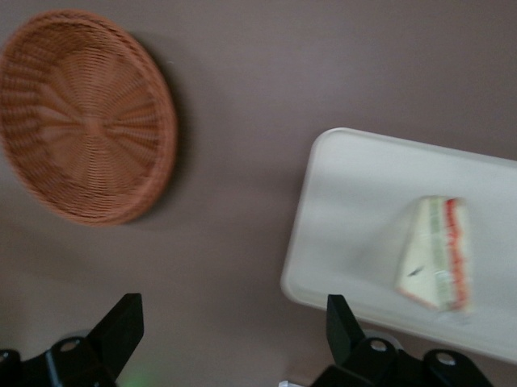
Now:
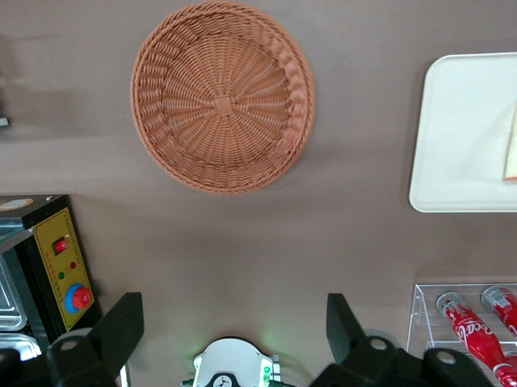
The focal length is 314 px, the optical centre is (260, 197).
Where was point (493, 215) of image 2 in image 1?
[380, 327]
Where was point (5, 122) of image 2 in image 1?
out of view
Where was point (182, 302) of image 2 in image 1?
[39, 325]
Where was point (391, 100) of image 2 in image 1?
[275, 163]
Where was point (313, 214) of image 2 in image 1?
[179, 268]
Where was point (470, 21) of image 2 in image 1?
[371, 95]
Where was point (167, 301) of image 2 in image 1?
[24, 318]
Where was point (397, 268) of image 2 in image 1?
[265, 356]
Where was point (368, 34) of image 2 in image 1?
[256, 83]
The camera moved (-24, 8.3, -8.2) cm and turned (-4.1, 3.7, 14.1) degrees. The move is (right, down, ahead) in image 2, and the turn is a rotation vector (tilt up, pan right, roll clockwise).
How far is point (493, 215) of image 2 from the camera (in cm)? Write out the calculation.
In image 1: (380, 327)
Lens distortion: small
Without the rotation = (380, 327) rotated by (4.1, -3.7, -14.1) degrees = (379, 270)
Shift in x = 379 - 493 = -114 px
Pixels from centre = 379 - 260 = 119 px
Depth = (focal length * move right - pixels from centre * move ahead) / shift = (314 * (-24) - 119 * (-8.2)) / (-114) = (-7536 - (-975.8)) / (-114) = -6560.2 / (-114) = 57.5 cm
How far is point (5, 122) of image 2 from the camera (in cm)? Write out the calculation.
In image 1: out of view, so can't triangulate
Depth ≈ 57.0 cm
